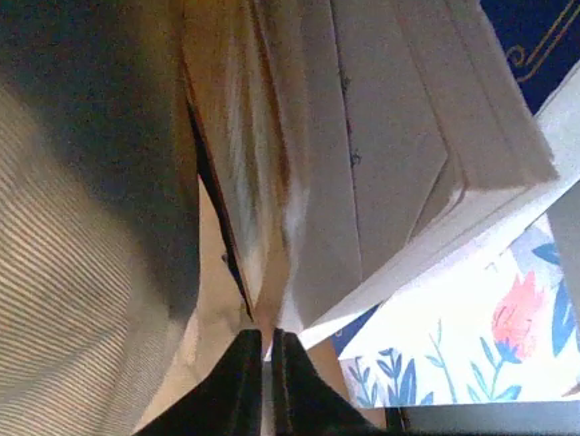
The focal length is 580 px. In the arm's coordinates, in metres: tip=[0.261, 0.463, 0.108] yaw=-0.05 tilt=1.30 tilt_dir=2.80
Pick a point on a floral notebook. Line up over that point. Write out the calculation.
Floral notebook: pixel (469, 341)
Going straight down, the gripper lands at: (384, 321)
Offset right in the image ~ 0.010 m
Offset up in the image ~ -0.003 m
Image right, in the arm's axes = (cos(yaw), sin(yaw)) = (cos(-0.05), sin(-0.05)) = (0.999, -0.050)
Image up, in the arm's axes = (-sin(yaw), cos(yaw)) = (0.050, 0.999)
Move = offset right * image right + offset up * image up = 0.010 * (0.999, -0.050) + (-0.003) * (0.050, 0.999) = (0.010, -0.003) m
Target = tip + move = (0.261, 0.463) + (0.010, -0.003) = (0.271, 0.460) m
Length of the move = sqrt(0.010**2 + (-0.003)**2) = 0.010 m
Lined up already (within 0.02 m)? 0.010 < 0.02, so yes
